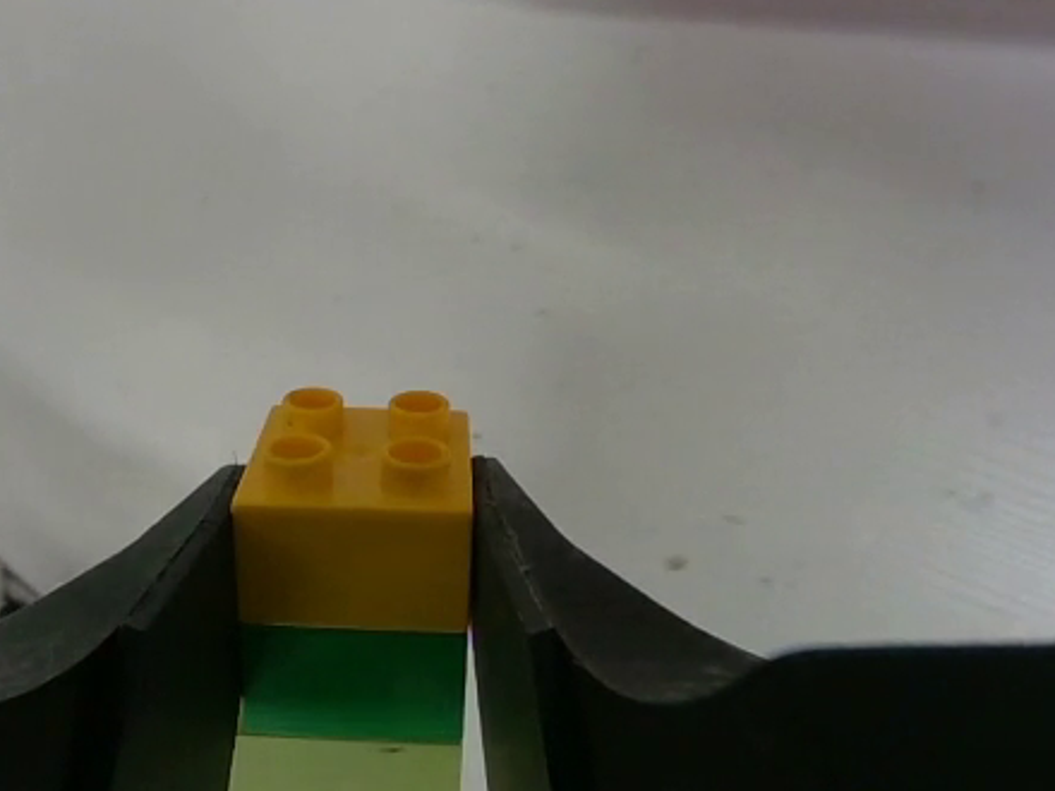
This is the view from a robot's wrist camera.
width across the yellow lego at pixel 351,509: 3.1 centimeters
